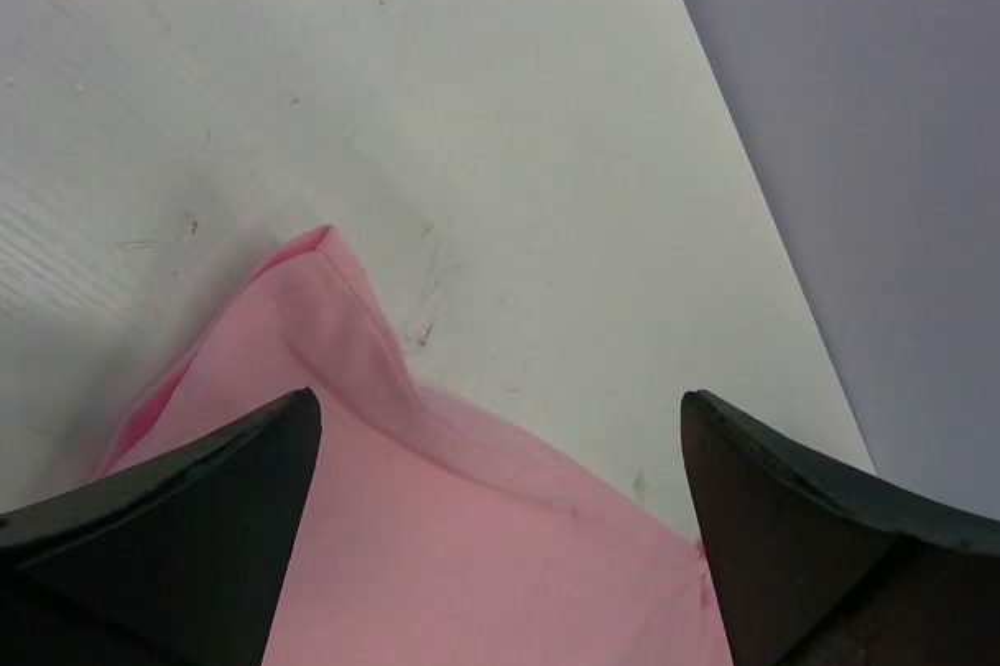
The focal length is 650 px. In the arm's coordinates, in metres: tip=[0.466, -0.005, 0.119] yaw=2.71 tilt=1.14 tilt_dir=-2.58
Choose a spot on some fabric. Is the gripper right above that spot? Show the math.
Fabric: pixel (469, 576)
Spot straight below the gripper: (283, 375)
Error right in the image ~ 0.090 m
Error up in the image ~ -0.095 m
Image right, in the arm's axes = (cos(yaw), sin(yaw)) = (cos(2.71), sin(2.71)) = (-0.908, 0.418)
Image up, in the arm's axes = (-sin(yaw), cos(yaw)) = (-0.418, -0.908)
Move = error right * image right + error up * image up = 0.090 * (-0.908, 0.418) + (-0.095) * (-0.418, -0.908) = (-0.042, 0.124) m
New position = tip + move = (0.466, -0.005) + (-0.042, 0.124) = (0.424, 0.119) m
Length of the move = sqrt((-0.042)**2 + 0.124**2) = 0.131 m
Lined up (within 0.02 m)? 0.131 >= 0.02, so no
